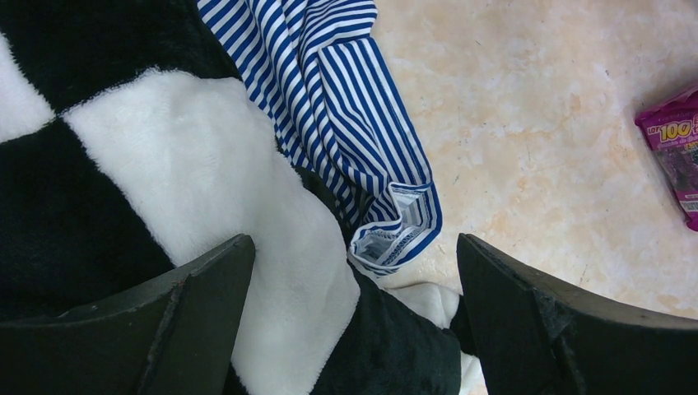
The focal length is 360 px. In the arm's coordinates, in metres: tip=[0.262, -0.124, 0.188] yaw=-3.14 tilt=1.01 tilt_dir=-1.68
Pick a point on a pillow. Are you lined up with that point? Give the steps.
Pillow: at (189, 174)
Spot straight below the gripper: (339, 244)
Gap right in the image: about -0.068 m
Gap up in the image: about 0.026 m
Image right, in the arm's axes = (cos(yaw), sin(yaw)) = (cos(-3.14), sin(-3.14)) = (-1.000, -0.002)
Image up, in the arm's axes = (-sin(yaw), cos(yaw)) = (0.002, -1.000)
Move = gap right * image right + gap up * image up = -0.068 * (-1.000, -0.002) + 0.026 * (0.002, -1.000) = (0.068, -0.026) m
Target = tip + move = (0.262, -0.124) + (0.068, -0.026) = (0.330, -0.150) m
Distance to move = sqrt(0.068^2 + (-0.026)^2) = 0.073 m
Lined up (within 0.02 m)? 0.073 >= 0.02, so no
